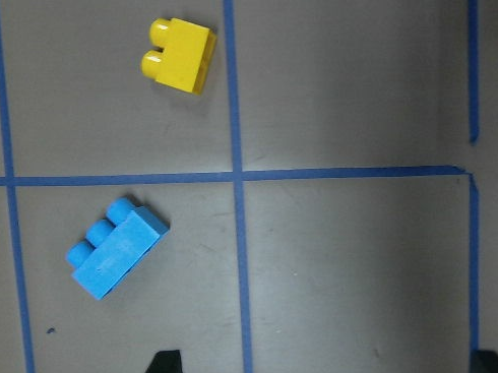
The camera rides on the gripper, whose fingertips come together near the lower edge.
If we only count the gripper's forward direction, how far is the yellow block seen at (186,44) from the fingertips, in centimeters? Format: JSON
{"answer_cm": 29.9}
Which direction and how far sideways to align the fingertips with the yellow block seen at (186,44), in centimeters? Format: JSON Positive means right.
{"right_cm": -11.3}
